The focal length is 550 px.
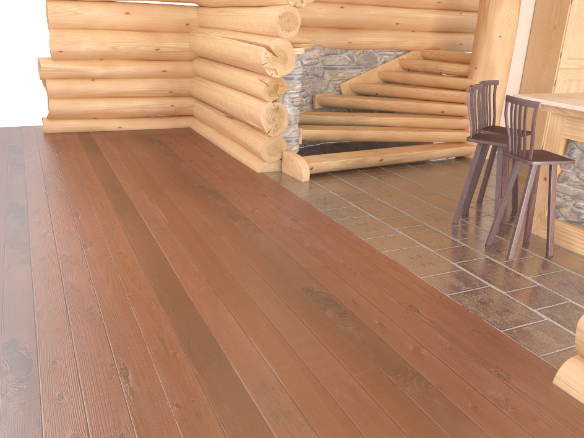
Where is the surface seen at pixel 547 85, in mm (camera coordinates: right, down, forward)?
(3625, -1903, 7830)

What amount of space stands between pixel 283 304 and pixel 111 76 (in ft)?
20.6

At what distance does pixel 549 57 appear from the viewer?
7.74m

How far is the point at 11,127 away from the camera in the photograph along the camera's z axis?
8775 mm

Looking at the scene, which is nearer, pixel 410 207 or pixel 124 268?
pixel 124 268

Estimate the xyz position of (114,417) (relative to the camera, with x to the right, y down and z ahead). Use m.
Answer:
(-0.85, 0.96, 2.64)

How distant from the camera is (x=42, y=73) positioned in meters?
8.20

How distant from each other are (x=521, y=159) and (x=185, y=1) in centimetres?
639

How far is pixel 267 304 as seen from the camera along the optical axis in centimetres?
374

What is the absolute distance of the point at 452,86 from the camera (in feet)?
26.6

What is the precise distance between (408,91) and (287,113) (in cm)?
242

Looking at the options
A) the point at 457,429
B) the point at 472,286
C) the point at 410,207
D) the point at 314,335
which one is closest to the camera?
the point at 457,429

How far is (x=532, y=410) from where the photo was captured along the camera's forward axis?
2841 millimetres

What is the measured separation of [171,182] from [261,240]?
199 cm

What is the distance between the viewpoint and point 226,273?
13.7ft

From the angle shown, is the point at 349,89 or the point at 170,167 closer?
the point at 170,167

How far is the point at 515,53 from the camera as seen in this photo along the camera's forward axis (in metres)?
8.01

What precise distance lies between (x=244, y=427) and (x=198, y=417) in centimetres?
24

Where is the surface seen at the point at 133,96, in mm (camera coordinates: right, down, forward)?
(-2593, -2004, 8941)

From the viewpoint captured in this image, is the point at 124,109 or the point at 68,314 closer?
the point at 68,314

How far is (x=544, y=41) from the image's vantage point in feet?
25.6

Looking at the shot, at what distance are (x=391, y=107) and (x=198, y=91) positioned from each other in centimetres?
309

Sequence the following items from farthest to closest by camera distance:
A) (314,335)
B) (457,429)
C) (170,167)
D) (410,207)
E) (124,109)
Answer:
(124,109) → (170,167) → (410,207) → (314,335) → (457,429)
